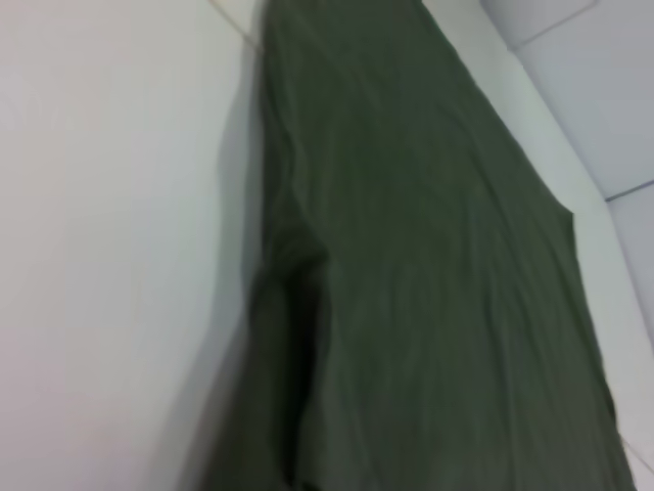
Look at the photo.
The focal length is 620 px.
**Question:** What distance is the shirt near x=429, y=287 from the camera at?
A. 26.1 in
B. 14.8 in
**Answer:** B

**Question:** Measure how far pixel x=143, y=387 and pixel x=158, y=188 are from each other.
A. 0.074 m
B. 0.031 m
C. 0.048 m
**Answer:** A

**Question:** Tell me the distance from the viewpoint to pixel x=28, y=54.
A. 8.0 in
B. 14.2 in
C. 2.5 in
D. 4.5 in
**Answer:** A

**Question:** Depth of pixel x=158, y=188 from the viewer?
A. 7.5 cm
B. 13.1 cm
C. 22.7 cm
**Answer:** C

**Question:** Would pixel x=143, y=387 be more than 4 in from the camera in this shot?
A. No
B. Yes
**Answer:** B

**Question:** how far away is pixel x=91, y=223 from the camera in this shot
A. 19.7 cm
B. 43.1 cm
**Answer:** A

